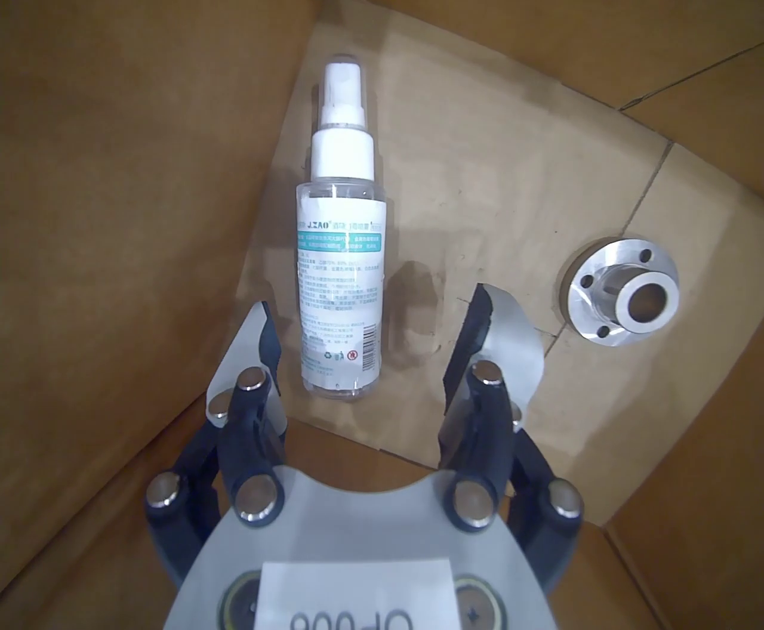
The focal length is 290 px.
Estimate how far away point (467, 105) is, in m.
0.128
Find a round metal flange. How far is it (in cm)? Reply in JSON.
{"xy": [619, 292], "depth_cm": 12.5}
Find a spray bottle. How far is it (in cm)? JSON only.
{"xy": [341, 206], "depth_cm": 11.2}
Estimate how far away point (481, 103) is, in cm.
12.7
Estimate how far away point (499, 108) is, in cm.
12.7
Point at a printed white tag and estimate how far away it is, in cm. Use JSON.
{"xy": [341, 235], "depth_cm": 11.5}
